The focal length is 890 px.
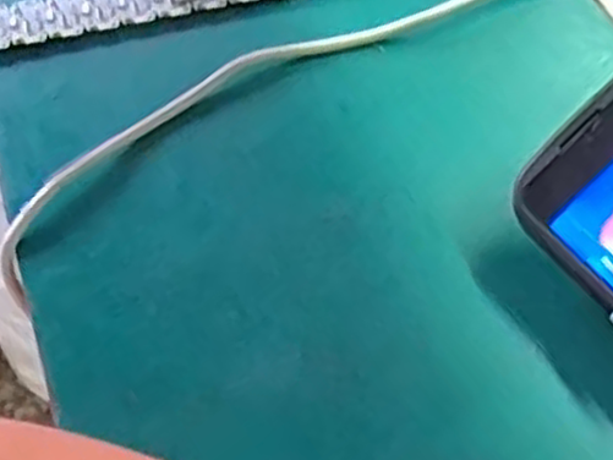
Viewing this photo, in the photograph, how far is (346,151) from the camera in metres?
0.403

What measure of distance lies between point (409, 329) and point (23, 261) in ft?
0.539

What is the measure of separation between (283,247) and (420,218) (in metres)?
0.060

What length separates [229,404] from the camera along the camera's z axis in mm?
345

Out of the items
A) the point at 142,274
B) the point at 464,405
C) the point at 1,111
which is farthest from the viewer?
the point at 1,111

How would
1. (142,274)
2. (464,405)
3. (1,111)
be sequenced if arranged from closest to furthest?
(464,405), (142,274), (1,111)

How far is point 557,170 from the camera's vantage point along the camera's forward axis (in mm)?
351

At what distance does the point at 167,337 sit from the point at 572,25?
247 millimetres

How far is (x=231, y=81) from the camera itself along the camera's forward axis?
42.1 cm

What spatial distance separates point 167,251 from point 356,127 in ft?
0.343

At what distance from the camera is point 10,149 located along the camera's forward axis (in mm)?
406

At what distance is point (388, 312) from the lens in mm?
360

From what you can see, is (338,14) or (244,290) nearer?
(244,290)

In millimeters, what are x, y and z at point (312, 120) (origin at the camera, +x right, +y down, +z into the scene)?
(3, -51, 411)

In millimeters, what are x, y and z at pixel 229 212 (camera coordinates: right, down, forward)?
(-34, -8, 387)

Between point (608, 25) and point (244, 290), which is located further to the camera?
point (608, 25)

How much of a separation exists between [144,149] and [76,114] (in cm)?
4.4

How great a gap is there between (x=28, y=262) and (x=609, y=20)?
29.7 cm

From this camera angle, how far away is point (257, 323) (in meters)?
0.361

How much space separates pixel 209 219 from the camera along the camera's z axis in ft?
1.266

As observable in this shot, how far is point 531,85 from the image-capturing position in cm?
41.7

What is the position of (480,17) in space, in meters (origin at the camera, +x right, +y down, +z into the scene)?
(0.087, -0.106, 0.439)

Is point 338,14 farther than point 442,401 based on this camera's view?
Yes
